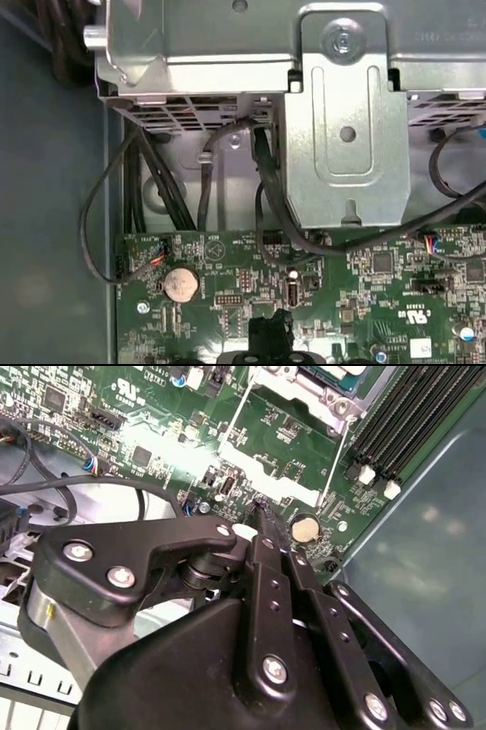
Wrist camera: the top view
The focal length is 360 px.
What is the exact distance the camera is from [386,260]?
0.220 meters

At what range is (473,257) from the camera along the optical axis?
218mm

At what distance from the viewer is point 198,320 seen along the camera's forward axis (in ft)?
0.713

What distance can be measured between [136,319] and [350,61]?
18.6 cm

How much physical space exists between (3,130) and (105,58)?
0.149 ft

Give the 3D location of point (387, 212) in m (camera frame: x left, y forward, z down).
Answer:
(-0.056, 0.138, 0.012)

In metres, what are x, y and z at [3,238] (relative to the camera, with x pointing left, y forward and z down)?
(0.083, 0.124, 0.020)

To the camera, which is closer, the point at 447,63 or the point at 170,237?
the point at 447,63

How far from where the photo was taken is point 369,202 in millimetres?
138

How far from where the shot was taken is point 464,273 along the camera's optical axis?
220 mm

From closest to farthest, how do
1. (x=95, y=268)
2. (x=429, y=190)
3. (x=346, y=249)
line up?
(x=95, y=268)
(x=346, y=249)
(x=429, y=190)

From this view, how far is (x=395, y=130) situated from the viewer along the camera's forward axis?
139mm

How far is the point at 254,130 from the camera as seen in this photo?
0.533 feet

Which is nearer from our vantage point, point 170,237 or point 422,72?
point 422,72

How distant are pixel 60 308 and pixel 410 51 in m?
0.184

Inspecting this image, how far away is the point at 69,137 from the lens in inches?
6.72

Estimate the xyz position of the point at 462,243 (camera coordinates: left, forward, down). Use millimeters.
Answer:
(-138, 221, 38)

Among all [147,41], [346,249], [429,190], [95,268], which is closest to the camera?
[147,41]

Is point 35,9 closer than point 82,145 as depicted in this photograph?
Yes

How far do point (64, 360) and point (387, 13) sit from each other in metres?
0.203

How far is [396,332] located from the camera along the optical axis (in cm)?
21.9

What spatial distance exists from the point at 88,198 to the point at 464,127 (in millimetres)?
220

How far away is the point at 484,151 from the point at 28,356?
278 millimetres
